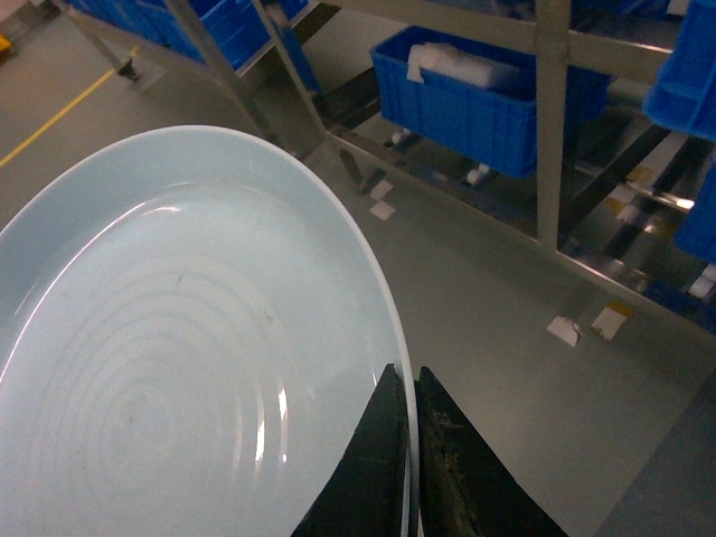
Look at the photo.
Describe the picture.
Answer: Dark gripper fingers hold a round white dish by its rim above a grey floor, with metal racks of plastic bins in the background.
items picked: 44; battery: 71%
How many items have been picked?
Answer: 44 items
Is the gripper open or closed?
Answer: Closed, on the dish's rim.
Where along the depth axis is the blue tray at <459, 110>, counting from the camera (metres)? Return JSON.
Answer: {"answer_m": 0.915}
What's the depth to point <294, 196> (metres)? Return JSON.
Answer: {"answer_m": 0.124}
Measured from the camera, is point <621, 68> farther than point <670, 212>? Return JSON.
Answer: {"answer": false}
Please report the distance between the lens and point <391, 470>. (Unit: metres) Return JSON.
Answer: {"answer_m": 0.068}
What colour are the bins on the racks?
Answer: The bins on the racks are blue.
